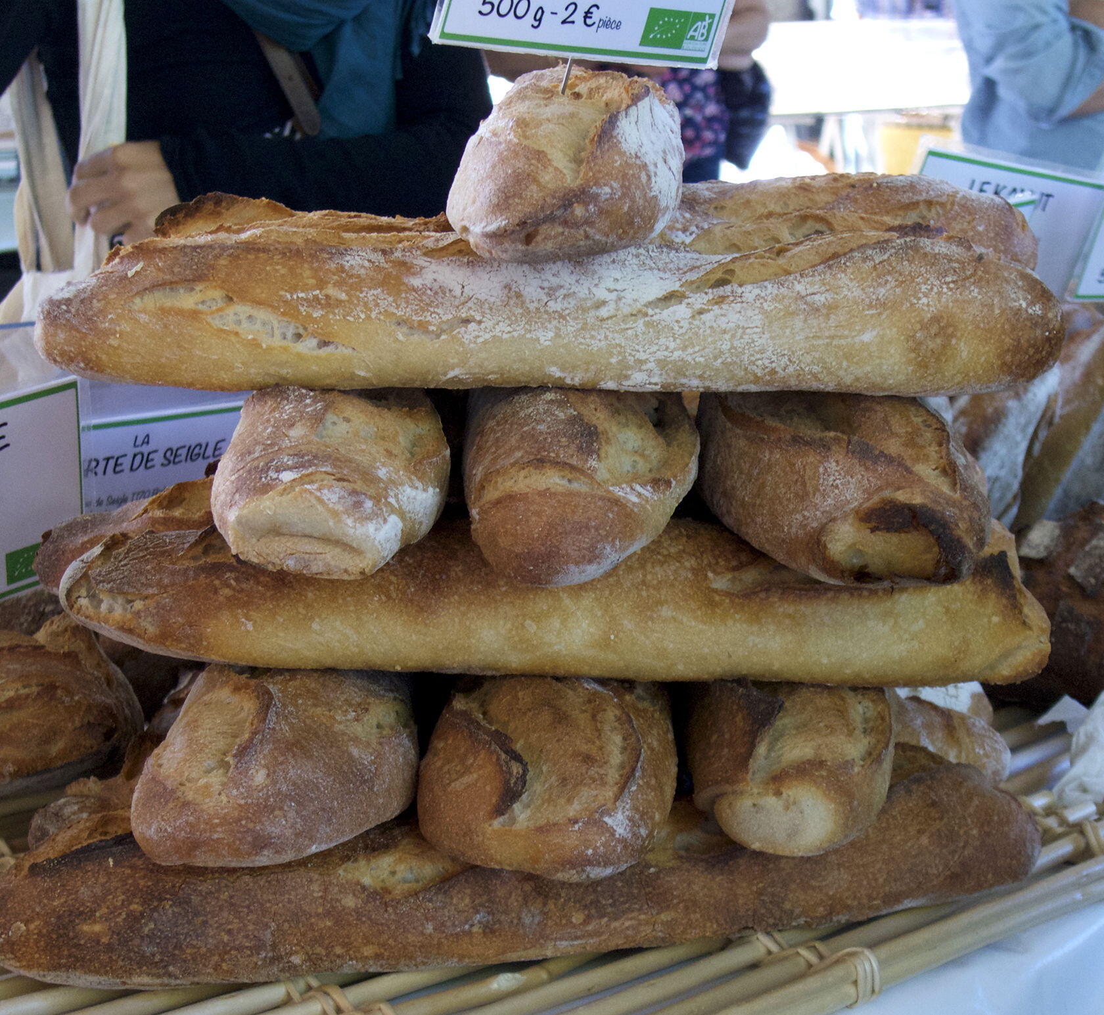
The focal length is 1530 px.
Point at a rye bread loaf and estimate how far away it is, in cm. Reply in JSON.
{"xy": [547, 310], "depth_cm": 65.8}
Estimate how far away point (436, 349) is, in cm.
66.0
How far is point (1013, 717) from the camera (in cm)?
91.7
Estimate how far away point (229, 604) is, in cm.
69.1
